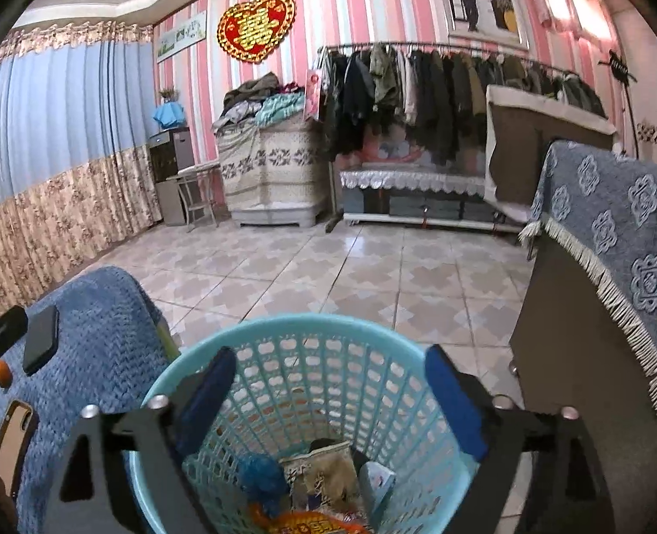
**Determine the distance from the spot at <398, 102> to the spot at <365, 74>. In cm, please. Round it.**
That's roughly 28 cm.

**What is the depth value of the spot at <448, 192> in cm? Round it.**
About 167 cm.

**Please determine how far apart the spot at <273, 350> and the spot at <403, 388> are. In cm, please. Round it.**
That's roughly 14 cm.

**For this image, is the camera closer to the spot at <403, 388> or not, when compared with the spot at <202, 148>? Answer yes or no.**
yes

